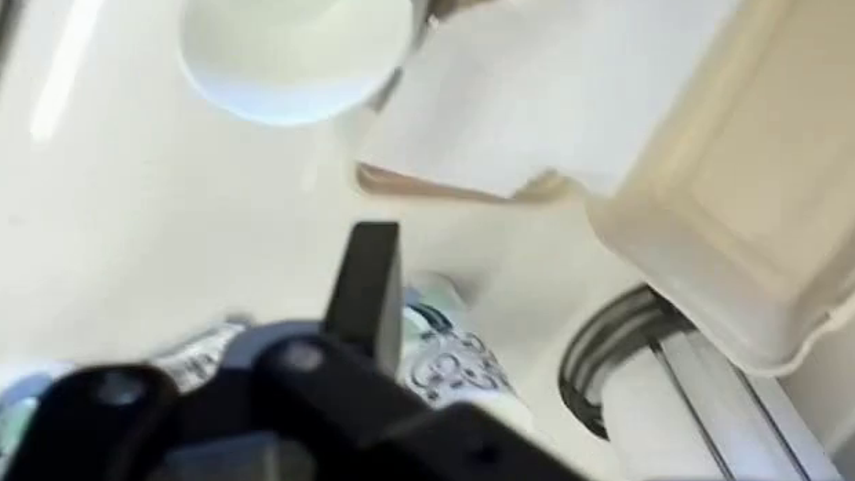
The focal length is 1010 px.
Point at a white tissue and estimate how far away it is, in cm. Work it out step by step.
Location: (548, 73)
Opposite edges: (467, 10), (654, 129)
Size in the image = √((654 − 467)² + (129 − 10)²) = 222 px
Actual size ≈ 11.8 cm
Depth = focal length × actual size / size in the image = 1010 × 11.8 / 222 = 53.7 cm
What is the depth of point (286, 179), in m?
0.566
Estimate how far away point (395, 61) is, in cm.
40.2
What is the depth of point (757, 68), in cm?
55.7
